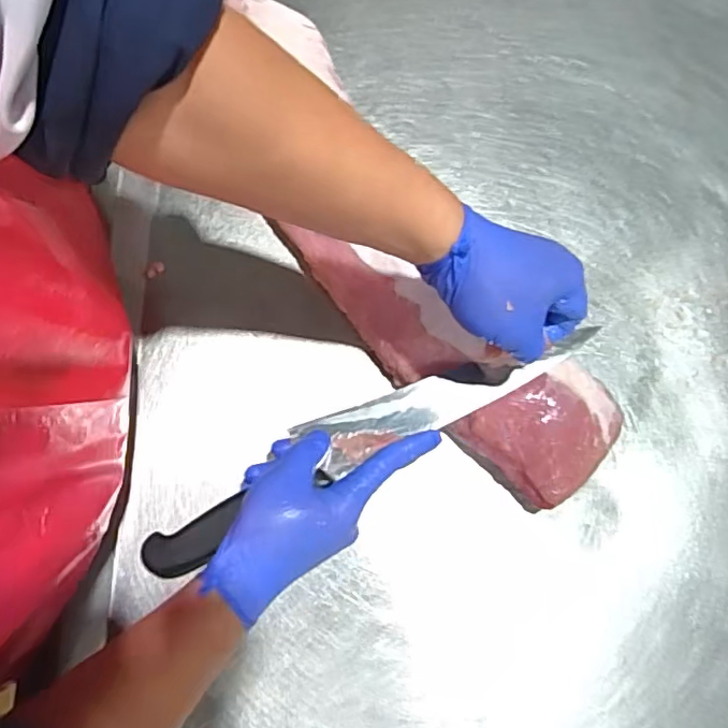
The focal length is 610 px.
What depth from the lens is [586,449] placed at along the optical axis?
0.448 meters

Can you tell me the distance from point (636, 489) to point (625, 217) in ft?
0.791

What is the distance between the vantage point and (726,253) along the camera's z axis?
1.799ft

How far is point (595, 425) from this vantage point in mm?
453

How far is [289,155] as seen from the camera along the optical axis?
0.302 m

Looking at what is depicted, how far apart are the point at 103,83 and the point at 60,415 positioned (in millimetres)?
164

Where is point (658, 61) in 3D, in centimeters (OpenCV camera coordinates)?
(29.0, -29.7, 60.3)

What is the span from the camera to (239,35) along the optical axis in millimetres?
282

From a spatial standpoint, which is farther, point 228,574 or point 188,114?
point 228,574

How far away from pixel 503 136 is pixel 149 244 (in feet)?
1.106

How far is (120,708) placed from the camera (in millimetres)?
335

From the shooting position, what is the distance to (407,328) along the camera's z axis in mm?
473

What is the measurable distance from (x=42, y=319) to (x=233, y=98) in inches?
5.96

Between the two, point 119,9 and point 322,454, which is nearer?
point 119,9

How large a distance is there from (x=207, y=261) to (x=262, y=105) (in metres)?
0.254

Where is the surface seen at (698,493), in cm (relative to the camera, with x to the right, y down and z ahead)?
(26.7, 10.3, 49.0)

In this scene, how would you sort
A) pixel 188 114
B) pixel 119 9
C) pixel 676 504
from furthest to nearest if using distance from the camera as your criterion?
pixel 676 504
pixel 188 114
pixel 119 9

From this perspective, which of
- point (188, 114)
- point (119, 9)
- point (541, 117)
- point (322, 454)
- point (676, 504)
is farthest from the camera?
point (541, 117)

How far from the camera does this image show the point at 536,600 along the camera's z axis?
0.465m

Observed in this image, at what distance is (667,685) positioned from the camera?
45.0 centimetres

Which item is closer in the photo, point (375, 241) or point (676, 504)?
point (375, 241)

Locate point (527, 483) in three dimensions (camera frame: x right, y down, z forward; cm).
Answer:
(12.2, 9.0, 45.9)

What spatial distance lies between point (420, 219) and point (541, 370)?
180mm
